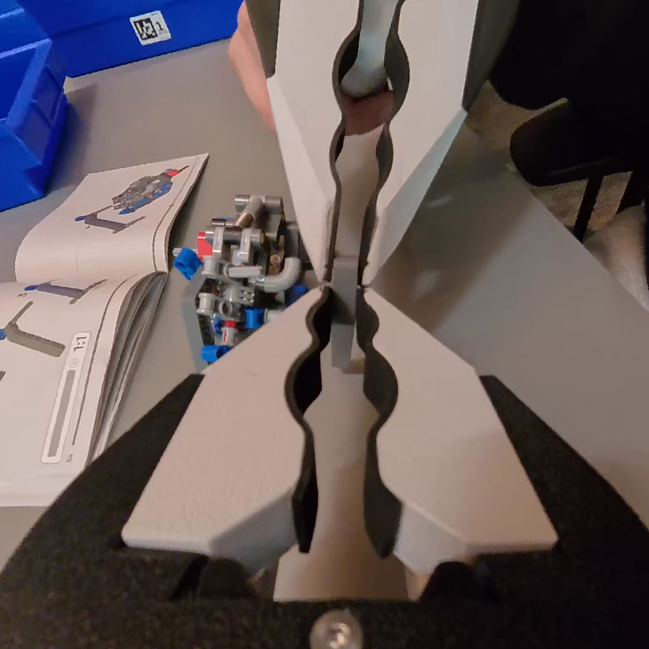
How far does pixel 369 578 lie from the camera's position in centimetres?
14.8

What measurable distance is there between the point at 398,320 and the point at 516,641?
7.7 cm

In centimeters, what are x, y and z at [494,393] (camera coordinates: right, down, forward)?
(3.6, 1.5, 9.0)

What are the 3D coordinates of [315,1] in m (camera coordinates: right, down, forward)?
(-0.002, -0.102, 0.142)

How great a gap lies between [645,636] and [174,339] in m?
0.224

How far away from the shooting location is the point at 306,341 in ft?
0.352

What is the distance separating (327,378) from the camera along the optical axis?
0.202 metres

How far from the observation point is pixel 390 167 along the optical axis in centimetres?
14.0

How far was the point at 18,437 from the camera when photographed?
20.7cm

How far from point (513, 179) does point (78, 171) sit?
0.344 meters

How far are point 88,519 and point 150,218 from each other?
25.5cm

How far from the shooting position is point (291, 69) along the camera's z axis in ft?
0.460

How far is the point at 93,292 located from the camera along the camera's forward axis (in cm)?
23.9

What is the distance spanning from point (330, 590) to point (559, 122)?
14.08 inches

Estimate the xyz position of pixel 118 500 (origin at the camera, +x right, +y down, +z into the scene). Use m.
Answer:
(-0.033, 0.028, 0.070)

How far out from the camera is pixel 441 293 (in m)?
0.220

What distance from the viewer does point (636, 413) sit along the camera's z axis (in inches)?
6.43
